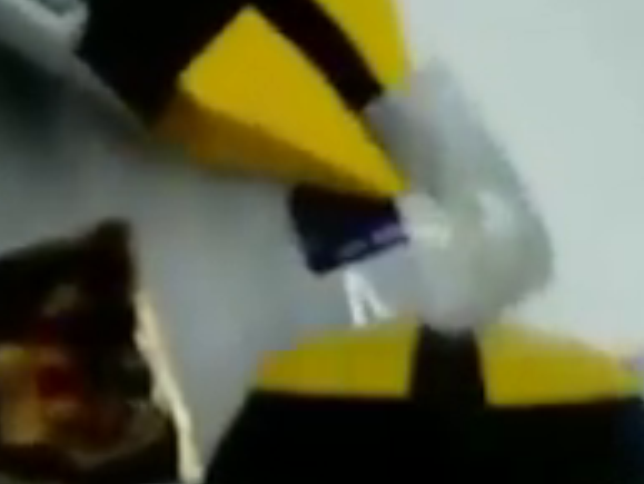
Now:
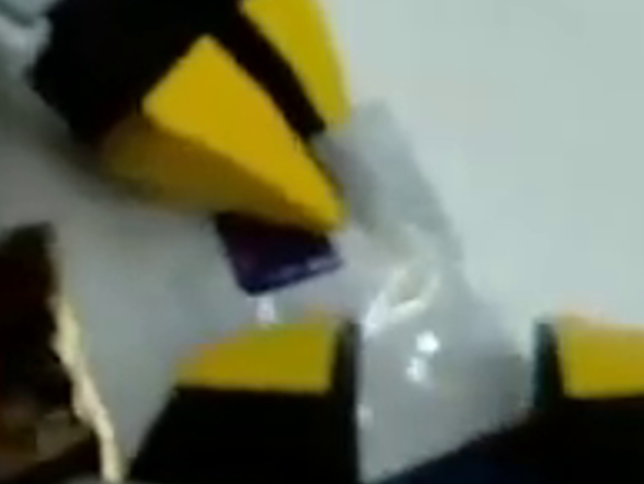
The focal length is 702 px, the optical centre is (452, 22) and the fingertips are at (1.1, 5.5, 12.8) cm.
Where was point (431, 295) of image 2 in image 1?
[505, 264]
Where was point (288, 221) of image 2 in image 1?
[352, 194]
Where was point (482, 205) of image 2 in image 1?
[555, 162]
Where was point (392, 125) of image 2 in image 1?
[457, 84]
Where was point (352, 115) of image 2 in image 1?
[414, 78]
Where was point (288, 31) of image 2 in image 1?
out of view
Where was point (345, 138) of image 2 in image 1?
[407, 103]
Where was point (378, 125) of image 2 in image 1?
[443, 86]
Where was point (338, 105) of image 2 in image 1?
[398, 68]
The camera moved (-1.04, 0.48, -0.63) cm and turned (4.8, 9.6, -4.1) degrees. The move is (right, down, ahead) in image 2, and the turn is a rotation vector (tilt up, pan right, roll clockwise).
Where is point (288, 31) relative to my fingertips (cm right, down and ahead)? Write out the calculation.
Match in image 1: out of view, so can't triangulate
Depth: about 14.1 cm
Right of the camera = (x - centre x) * depth / focal length = (288 - 452) * 14.1 / 702 = -3.3 cm
Down from the camera = (y - centre y) * depth / focal length = (31 - 22) * 14.1 / 702 = 0.2 cm
Offset = (right, down, depth) - fingertips = (-3.3, 0.2, 14.1) - (1.1, 5.5, 12.8) = (-4.4, -5.3, 1.3) cm
Between the fingers? no
